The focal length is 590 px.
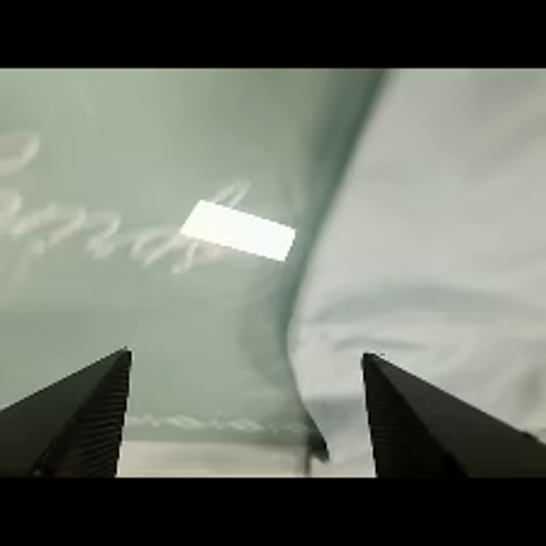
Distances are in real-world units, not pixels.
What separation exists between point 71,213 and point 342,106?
96 mm

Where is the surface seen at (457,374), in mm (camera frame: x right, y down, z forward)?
(116, 53, 335)

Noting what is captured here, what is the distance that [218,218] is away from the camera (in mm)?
211

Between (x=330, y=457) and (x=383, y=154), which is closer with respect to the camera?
(x=383, y=154)

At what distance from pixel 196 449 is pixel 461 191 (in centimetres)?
19.5

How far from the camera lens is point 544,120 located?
0.711 ft

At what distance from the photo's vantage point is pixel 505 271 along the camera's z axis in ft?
0.909

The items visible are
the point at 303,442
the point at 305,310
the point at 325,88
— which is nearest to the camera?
the point at 325,88

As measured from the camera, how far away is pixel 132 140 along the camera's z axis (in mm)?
181

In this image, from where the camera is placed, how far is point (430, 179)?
0.223 meters

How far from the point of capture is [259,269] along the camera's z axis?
0.766 feet

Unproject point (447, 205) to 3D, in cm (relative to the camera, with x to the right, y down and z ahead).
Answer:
(7.7, -3.1, 23.5)

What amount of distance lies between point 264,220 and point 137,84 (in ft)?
0.233

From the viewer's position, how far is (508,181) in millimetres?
234

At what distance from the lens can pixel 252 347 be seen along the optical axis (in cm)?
27.0

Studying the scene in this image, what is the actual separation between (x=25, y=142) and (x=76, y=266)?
5.2cm

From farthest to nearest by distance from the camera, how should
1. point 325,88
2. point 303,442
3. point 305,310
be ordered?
point 303,442 > point 305,310 > point 325,88

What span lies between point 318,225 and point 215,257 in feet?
0.134

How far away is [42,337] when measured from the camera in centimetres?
23.0

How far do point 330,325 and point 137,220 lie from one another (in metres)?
0.109

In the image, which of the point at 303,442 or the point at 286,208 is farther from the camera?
the point at 303,442

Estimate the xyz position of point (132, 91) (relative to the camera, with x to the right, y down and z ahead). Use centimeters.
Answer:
(-3.5, -5.6, 17.0)

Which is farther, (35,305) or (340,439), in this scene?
(340,439)
